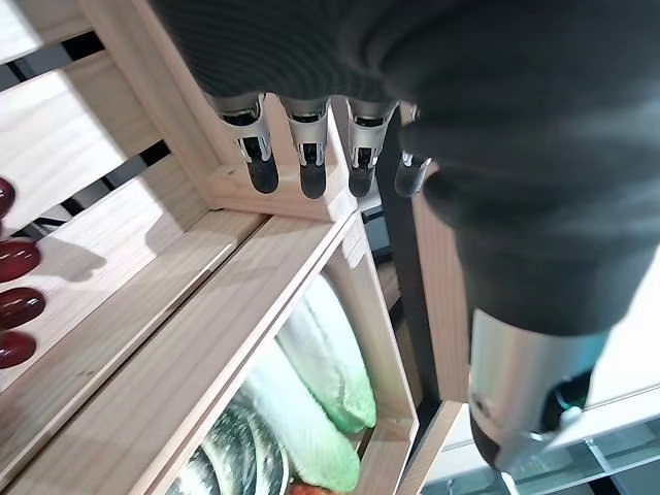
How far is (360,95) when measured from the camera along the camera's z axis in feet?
0.23

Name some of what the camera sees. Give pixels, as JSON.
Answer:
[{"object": "wooden crate", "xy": [382, 340]}]

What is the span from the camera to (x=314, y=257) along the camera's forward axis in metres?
0.22

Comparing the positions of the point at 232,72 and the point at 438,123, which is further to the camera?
the point at 232,72

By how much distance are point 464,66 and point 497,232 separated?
0.082 feet

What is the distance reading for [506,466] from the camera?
0.266 feet

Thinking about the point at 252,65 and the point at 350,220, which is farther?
the point at 350,220

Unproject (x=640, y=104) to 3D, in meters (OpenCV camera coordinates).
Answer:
(0.036, -0.019, 0.037)

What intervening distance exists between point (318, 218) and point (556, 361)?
0.19m

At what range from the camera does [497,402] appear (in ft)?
0.24

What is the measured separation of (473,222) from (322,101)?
90 mm

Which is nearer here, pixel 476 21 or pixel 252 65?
pixel 476 21

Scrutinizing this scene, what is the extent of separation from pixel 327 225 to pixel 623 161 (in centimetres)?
19.5

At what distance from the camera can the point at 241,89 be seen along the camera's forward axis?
7.5cm

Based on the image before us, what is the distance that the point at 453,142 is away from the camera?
5.0 centimetres

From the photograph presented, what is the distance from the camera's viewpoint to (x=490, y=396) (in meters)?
0.07

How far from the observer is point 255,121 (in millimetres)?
117

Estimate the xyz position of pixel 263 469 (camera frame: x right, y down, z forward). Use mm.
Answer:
(-57, 164, 261)
